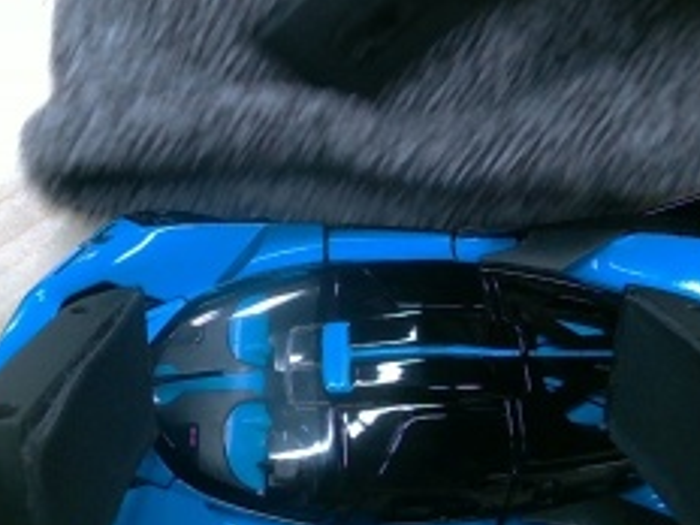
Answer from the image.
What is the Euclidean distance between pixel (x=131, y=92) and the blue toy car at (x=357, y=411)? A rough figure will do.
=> ~3 inches.
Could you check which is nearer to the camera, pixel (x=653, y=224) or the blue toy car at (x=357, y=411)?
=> The blue toy car at (x=357, y=411).
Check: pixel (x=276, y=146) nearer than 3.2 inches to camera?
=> Nope.
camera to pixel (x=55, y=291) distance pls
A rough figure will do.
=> ~4 inches.
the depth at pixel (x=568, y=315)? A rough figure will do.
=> ~4 inches.
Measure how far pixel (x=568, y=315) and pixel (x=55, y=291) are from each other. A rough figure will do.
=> ~3 inches.
